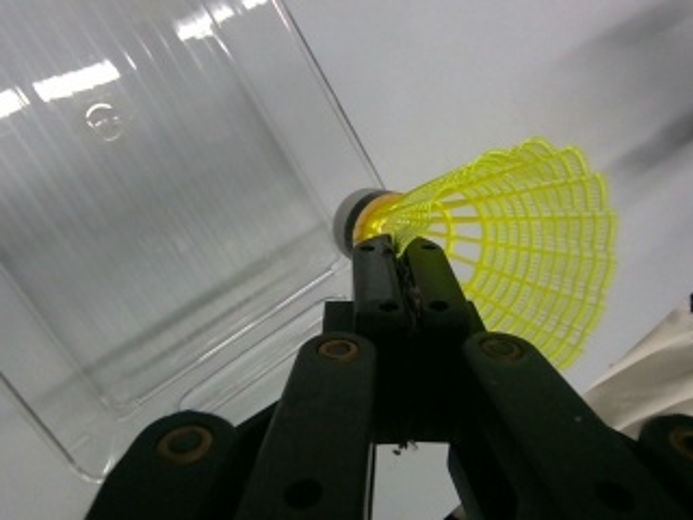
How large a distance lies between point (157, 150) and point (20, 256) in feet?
0.268

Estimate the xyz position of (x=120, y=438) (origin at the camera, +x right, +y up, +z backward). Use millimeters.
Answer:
(-117, -92, -242)

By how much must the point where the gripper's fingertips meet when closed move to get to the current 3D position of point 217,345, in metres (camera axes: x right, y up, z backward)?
(-0.081, -0.039, -0.144)

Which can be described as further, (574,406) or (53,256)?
(53,256)

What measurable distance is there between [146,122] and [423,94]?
0.167 m

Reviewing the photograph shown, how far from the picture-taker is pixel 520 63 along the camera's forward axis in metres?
0.327

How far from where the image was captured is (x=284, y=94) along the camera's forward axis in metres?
0.267

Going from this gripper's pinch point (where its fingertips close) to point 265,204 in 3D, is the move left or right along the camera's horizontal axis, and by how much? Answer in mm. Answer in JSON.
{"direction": "left", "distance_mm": 56}

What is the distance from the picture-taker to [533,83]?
33.2 centimetres

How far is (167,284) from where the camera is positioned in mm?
247

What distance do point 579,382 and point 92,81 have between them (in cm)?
37.3

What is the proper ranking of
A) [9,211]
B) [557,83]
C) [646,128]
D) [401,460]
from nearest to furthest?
[9,211] < [401,460] < [557,83] < [646,128]

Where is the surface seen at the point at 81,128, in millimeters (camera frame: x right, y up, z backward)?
(-130, 64, -230)

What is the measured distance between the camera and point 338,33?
0.913 ft

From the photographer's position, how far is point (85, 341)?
234 mm

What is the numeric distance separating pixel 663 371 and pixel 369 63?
35.2cm

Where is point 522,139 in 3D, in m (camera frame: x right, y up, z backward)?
(0.125, 0.085, -0.331)

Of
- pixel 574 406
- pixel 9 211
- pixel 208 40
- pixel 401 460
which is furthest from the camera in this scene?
pixel 401 460

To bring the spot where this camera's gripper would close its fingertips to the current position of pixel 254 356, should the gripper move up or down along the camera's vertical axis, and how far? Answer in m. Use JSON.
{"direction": "down", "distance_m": 0.047}

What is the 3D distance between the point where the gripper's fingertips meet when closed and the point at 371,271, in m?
0.009

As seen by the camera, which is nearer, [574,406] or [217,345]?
[574,406]

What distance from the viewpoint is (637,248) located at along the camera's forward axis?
37.3 cm

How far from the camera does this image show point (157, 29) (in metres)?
0.241

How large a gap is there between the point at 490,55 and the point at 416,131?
81mm

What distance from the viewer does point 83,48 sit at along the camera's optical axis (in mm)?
230

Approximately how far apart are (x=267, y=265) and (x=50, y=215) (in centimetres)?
10.9

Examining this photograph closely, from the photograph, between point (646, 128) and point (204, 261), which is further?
point (646, 128)
